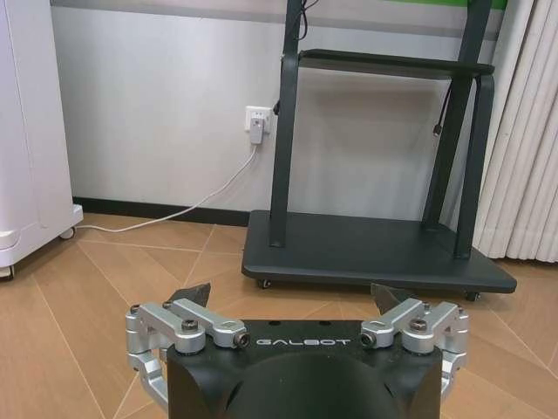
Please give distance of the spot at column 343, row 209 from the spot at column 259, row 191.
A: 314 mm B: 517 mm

A: 314 mm

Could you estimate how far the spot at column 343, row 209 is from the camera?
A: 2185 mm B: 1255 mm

B: 1255 mm

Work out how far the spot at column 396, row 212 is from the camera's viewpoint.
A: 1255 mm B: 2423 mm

A: 1255 mm

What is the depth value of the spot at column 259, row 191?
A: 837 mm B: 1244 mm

B: 1244 mm

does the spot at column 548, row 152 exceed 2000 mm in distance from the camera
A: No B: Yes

A: No

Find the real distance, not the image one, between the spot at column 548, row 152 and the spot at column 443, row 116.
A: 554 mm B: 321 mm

B: 321 mm

